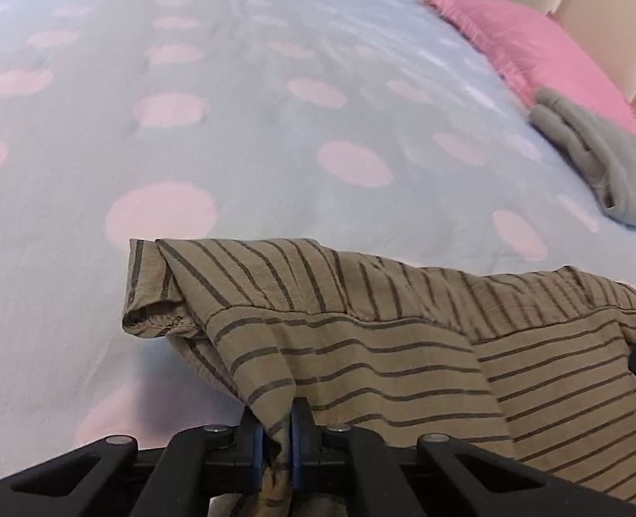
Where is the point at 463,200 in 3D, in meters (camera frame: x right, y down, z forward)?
(0.140, -0.057, 0.412)

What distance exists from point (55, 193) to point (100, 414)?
0.533 ft

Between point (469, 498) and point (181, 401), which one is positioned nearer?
point (469, 498)

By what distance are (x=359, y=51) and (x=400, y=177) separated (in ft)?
1.21

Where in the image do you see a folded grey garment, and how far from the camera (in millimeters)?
[631, 171], 559 millimeters

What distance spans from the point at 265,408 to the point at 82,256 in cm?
16.4

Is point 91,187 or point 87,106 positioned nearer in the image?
point 91,187

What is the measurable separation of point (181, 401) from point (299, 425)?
10.4 centimetres

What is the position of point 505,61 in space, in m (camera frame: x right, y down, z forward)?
(0.447, -0.471, 0.923)

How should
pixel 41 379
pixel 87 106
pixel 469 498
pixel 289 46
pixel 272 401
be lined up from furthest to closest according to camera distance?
1. pixel 289 46
2. pixel 87 106
3. pixel 41 379
4. pixel 272 401
5. pixel 469 498

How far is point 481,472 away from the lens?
0.262 feet

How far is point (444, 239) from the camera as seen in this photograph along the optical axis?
0.35m

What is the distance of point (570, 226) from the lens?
1.521 feet

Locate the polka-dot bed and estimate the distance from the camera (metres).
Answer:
(217,81), 0.439 metres

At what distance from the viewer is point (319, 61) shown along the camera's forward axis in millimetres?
569

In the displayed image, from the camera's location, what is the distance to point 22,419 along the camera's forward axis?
0.16 metres

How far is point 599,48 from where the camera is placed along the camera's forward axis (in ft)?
3.55

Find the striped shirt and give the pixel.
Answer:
(397, 345)

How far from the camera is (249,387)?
135 mm

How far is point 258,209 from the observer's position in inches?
12.04
